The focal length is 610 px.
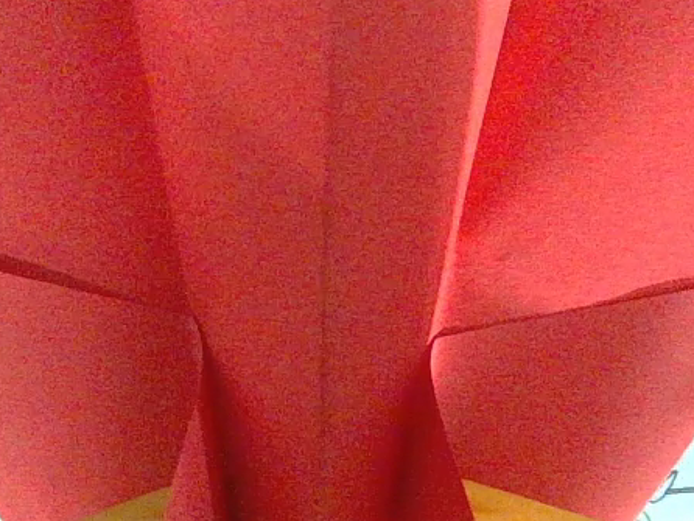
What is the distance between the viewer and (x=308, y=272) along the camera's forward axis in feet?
0.230

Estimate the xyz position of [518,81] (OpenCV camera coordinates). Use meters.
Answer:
(0.022, -0.023, 0.081)

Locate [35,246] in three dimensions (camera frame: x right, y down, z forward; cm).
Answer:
(-4.0, -0.2, 7.5)

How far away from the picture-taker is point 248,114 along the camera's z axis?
0.221 feet

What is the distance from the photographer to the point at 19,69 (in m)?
0.073

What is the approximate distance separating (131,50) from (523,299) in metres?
0.060

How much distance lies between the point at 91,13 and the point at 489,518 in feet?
0.259

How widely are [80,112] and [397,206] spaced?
0.042 metres

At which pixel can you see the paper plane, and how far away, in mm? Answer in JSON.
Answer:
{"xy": [325, 136], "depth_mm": 67}

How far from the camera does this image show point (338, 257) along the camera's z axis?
0.231ft

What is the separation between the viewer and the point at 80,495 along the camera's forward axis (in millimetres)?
78

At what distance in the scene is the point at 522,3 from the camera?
80 mm

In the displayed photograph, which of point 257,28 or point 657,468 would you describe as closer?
point 257,28

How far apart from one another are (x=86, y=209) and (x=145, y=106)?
1.5cm

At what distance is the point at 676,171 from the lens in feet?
0.268

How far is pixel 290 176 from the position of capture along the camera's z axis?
0.223 ft
